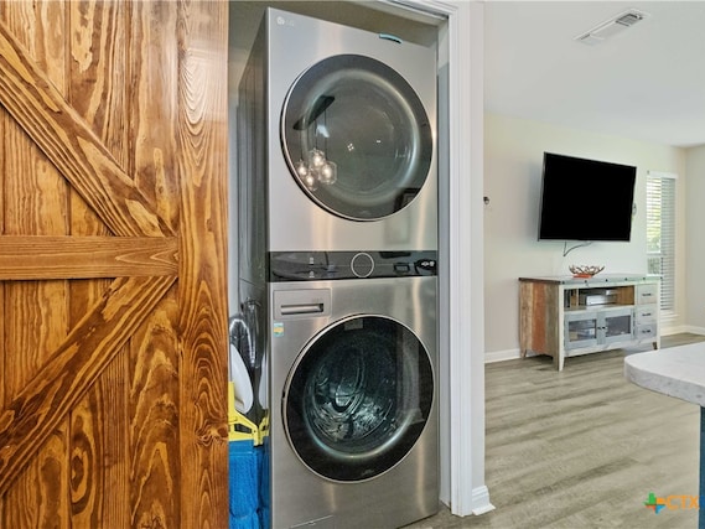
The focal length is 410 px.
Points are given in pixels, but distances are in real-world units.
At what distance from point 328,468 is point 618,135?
5.33m

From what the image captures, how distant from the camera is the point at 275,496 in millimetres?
1392

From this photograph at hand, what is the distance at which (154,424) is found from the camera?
117 centimetres

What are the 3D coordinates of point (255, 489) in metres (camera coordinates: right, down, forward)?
(-0.36, 0.83, 1.53)

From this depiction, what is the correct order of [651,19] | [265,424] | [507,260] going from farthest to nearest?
[507,260] > [651,19] > [265,424]

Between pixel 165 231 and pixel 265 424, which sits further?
pixel 265 424

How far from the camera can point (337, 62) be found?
4.80 feet

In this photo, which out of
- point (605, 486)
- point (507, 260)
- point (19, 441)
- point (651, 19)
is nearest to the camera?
point (19, 441)

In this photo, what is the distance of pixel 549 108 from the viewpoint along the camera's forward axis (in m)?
4.02

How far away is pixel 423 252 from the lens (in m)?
1.61

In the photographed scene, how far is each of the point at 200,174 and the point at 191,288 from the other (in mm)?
333

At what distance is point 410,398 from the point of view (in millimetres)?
1598

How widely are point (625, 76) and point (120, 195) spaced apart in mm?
3756

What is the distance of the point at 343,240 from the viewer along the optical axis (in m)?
1.47

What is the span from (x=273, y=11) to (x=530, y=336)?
3.82 meters

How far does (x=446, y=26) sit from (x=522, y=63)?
1.69m

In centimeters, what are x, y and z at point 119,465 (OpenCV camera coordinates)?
(-64, 55, 113)

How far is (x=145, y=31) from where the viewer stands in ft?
3.75

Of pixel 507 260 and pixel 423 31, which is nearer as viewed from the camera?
pixel 423 31

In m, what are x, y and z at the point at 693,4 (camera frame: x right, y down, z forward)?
(1.92, -1.47, 2.33)

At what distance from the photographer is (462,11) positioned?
1.66 m

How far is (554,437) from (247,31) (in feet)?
9.26

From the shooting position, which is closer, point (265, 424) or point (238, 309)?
point (265, 424)
